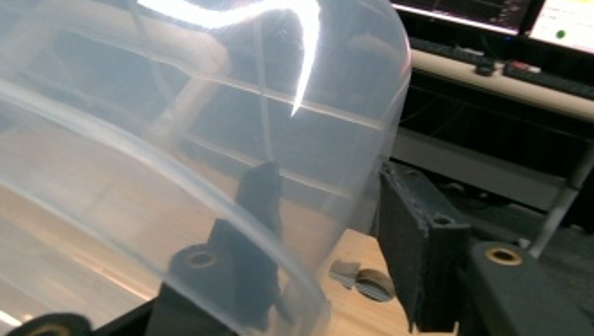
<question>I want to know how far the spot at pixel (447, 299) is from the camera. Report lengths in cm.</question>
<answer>7.1 centimetres</answer>
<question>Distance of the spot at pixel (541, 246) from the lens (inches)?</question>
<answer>61.8 inches</answer>
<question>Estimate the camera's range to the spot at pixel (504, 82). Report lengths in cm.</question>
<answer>112.4 centimetres</answer>
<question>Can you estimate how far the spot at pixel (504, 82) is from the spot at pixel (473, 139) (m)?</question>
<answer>0.804 metres</answer>
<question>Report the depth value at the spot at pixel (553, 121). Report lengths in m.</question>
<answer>0.989 metres</answer>
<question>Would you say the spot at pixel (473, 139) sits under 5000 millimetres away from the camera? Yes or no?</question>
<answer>Yes</answer>
